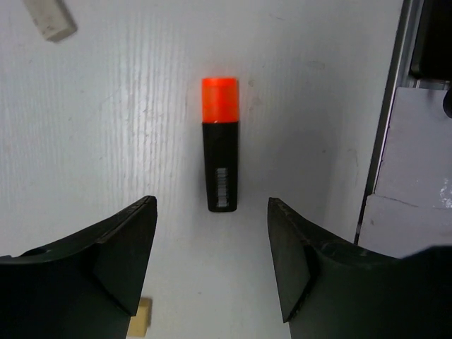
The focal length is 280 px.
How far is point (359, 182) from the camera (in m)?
0.234
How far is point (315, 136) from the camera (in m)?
0.224
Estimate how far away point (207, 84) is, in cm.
20.1
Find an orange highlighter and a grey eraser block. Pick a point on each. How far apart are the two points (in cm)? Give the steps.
Orange highlighter: pixel (220, 145), depth ≈ 20.9 cm
Grey eraser block: pixel (49, 18), depth ≈ 19.0 cm
Offset in the image plane ≈ 14.7 cm
Depth offset = 20.9 - 19.0 = 1.9 cm
Straight-line distance = sqrt(offset in the image plane^2 + depth offset^2) = sqrt(14.7^2 + 1.9^2) = 14.8 cm
